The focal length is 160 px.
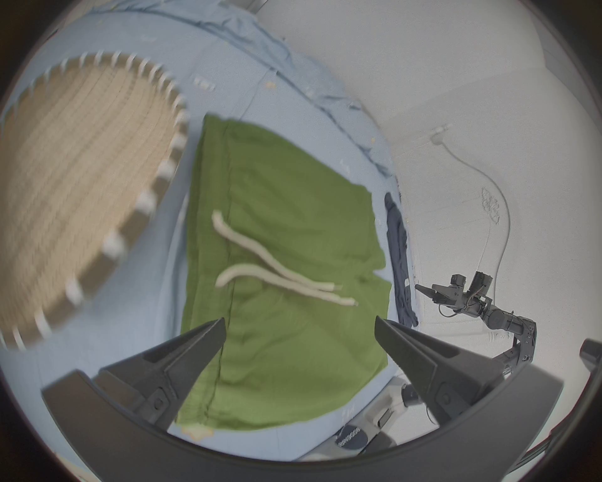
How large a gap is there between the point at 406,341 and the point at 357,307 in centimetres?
26.1

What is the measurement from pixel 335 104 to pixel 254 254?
0.61m

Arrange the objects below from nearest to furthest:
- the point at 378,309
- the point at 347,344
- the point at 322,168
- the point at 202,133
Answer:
the point at 202,133 → the point at 347,344 → the point at 322,168 → the point at 378,309

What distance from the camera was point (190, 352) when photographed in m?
0.05

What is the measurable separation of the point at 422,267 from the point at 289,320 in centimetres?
98.4

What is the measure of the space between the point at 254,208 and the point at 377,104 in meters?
1.81

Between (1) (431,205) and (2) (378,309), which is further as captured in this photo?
(1) (431,205)

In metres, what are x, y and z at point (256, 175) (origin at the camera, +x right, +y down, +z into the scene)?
(-0.055, -0.081, 0.190)

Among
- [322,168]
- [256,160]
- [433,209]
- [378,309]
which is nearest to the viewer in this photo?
[256,160]

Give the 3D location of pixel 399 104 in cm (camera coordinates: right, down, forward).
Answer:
(95.3, -132.5, 112.9)

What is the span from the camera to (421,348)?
5.3 centimetres

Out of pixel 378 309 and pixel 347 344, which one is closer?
pixel 347 344

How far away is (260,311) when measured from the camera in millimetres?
149

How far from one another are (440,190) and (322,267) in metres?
1.10

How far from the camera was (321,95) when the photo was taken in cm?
42.8

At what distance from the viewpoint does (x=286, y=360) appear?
0.514ft

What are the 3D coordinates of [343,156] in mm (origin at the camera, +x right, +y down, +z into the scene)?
(131, -262, 463)

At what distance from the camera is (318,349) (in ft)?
0.61

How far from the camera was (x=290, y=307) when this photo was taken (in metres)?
0.17

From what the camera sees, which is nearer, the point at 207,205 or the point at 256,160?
the point at 207,205

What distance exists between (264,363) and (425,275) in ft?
3.31

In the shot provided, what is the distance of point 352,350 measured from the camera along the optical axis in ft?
0.81

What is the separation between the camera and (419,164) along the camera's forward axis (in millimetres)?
947
